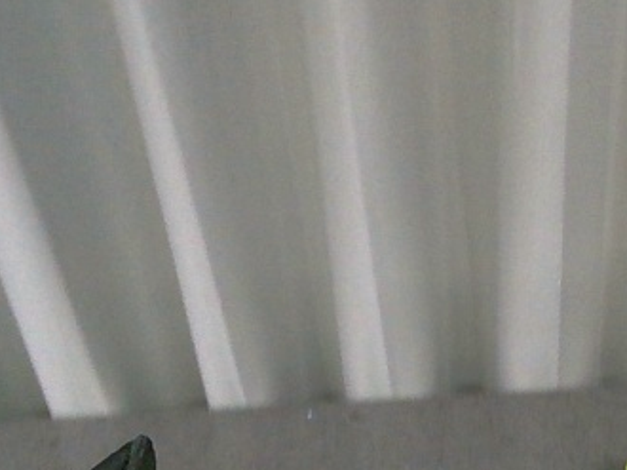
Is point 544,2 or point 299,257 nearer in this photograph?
point 544,2

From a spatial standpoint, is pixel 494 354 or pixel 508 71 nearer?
pixel 508 71

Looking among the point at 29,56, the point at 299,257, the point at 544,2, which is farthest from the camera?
the point at 299,257

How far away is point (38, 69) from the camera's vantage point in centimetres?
60.4

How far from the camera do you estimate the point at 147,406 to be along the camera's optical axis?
739 millimetres

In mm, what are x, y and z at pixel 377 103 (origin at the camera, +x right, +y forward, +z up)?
(49, 575, 96)

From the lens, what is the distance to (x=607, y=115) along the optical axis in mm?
578

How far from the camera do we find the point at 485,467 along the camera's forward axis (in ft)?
1.992

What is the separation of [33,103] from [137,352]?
241mm

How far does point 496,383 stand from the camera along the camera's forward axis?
670 mm

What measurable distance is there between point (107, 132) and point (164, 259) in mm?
112

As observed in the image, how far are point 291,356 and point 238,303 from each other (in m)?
0.083

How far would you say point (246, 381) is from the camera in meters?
0.670

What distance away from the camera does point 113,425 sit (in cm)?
73.2

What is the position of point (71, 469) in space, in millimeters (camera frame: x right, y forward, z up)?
(-215, 681, -209)

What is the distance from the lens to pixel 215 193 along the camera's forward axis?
2.007ft

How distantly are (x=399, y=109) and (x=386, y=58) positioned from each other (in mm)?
39

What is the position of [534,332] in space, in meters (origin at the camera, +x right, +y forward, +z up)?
(0.191, 0.634, -0.083)

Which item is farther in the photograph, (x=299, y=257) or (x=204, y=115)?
(x=299, y=257)

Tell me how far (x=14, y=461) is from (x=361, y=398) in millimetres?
322

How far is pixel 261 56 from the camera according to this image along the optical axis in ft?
1.928

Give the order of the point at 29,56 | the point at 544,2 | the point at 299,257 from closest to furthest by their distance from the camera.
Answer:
the point at 544,2, the point at 29,56, the point at 299,257

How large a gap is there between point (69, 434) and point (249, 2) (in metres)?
0.431
